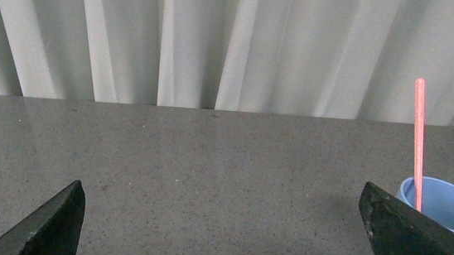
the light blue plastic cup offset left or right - right 10.7 inches
